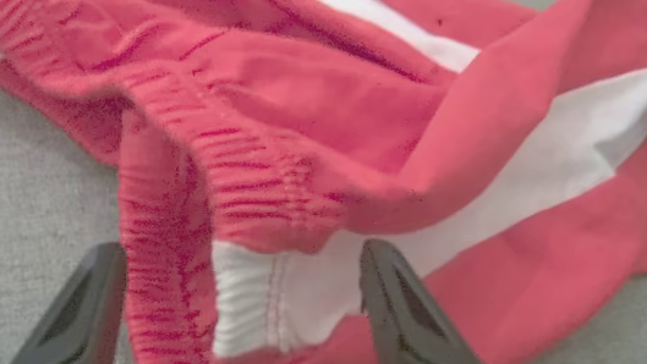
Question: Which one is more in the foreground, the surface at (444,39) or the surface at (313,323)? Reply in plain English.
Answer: the surface at (313,323)

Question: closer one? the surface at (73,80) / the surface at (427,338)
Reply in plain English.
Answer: It's the surface at (427,338).

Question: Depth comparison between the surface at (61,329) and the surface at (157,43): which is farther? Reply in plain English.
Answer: I'd go with the surface at (157,43).

